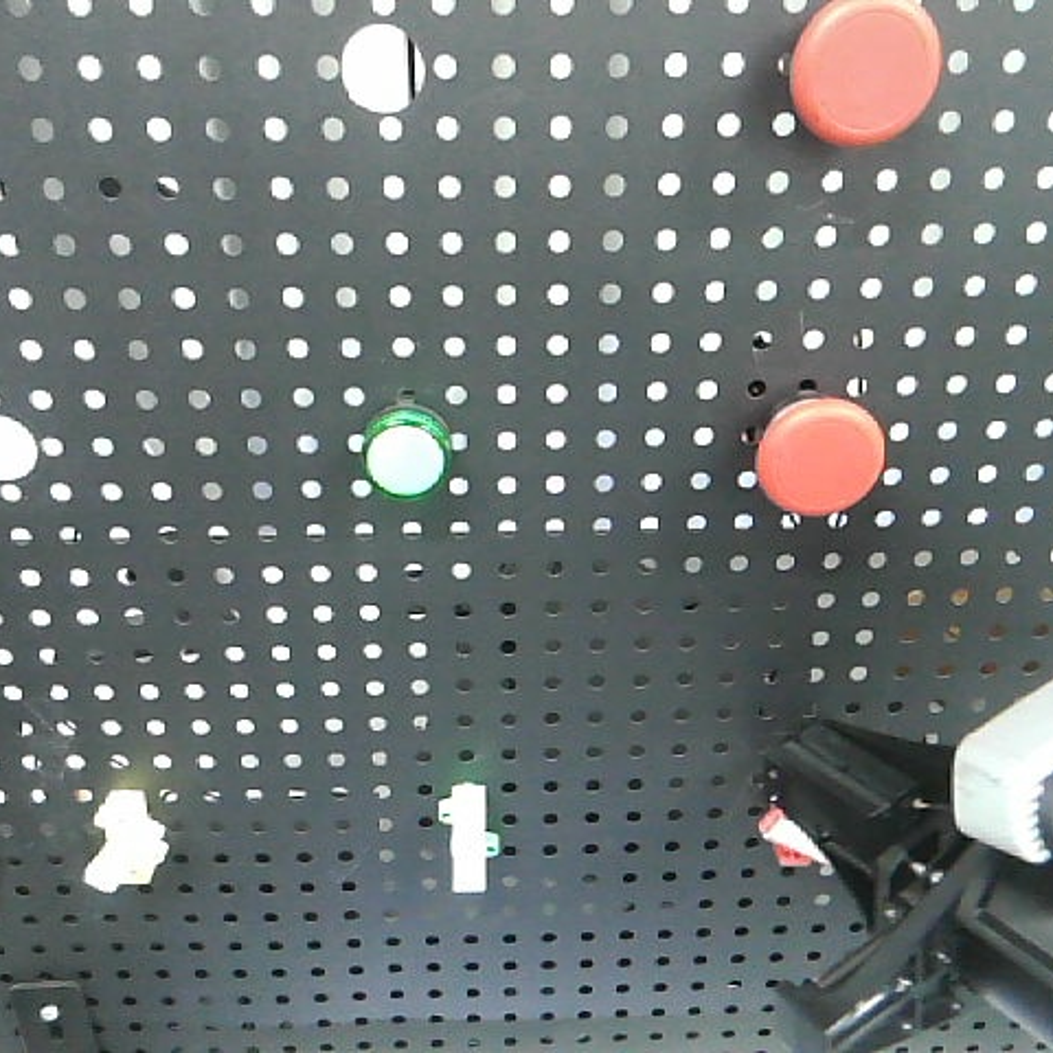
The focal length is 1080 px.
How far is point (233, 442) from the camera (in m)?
0.339
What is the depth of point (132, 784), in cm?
40.4
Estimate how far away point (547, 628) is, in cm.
37.6
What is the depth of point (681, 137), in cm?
30.6
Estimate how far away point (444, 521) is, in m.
0.357
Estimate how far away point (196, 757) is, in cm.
39.6
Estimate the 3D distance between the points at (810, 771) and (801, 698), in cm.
2.9
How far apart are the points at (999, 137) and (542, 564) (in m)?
0.189
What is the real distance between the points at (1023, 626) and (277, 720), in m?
0.270
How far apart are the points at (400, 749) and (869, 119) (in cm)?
25.8
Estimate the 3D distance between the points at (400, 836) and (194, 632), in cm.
11.5
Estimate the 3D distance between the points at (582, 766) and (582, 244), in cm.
19.3
